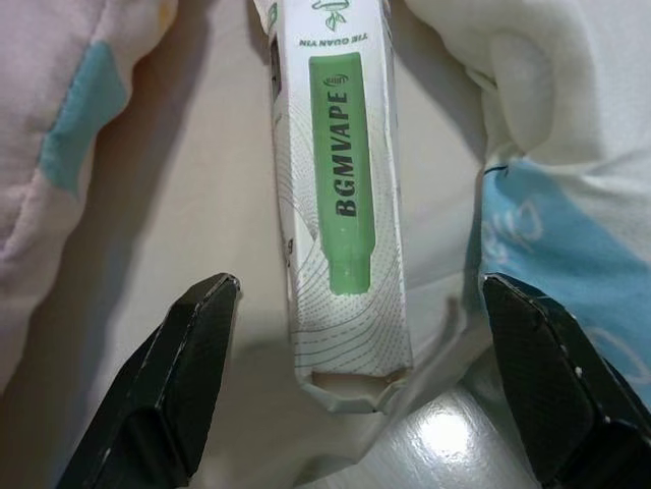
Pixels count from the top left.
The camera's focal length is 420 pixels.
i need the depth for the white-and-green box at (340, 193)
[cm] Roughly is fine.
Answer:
11 cm.
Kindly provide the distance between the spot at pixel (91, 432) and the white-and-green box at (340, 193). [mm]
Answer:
76 mm.
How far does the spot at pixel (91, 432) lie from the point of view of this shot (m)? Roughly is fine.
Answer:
0.07 m.
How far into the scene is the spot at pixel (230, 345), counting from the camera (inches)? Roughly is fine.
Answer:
5 in.
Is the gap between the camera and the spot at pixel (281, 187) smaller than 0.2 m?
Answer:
Yes.
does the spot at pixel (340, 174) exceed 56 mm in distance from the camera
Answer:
Yes.
